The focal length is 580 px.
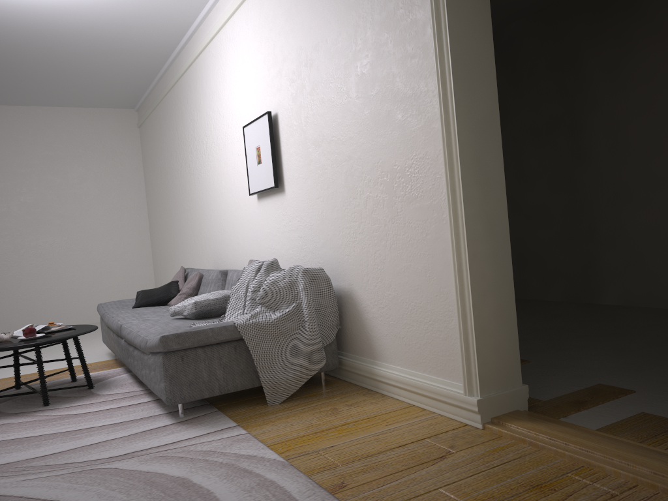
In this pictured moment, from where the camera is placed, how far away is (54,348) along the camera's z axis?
254 inches

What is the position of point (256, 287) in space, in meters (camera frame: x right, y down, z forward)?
(-0.62, 0.23, 3.59)

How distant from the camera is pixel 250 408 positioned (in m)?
3.33

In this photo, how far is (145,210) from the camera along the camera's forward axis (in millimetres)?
9032

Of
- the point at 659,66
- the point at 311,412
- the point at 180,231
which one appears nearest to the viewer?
the point at 311,412

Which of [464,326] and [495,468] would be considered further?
[464,326]

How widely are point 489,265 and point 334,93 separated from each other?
154 cm

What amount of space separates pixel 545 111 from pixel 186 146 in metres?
4.06

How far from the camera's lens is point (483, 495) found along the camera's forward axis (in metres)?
1.99

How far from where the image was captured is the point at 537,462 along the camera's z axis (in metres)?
2.23

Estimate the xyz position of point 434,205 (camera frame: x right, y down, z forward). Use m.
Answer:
(0.37, -0.22, 2.81)

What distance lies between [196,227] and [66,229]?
3.03 m

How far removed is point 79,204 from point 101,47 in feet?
10.1

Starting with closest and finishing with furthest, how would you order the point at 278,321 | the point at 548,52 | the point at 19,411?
the point at 278,321 < the point at 19,411 < the point at 548,52

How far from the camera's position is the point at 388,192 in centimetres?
314

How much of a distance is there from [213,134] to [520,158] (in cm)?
349

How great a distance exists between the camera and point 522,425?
2520 mm

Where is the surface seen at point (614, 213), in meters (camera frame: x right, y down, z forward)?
(2.56, -0.37, 5.75)

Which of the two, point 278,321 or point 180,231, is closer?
point 278,321

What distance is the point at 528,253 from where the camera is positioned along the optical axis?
679cm

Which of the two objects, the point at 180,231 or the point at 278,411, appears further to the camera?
the point at 180,231

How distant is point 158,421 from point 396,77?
226 cm

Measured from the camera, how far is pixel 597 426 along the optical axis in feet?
8.45
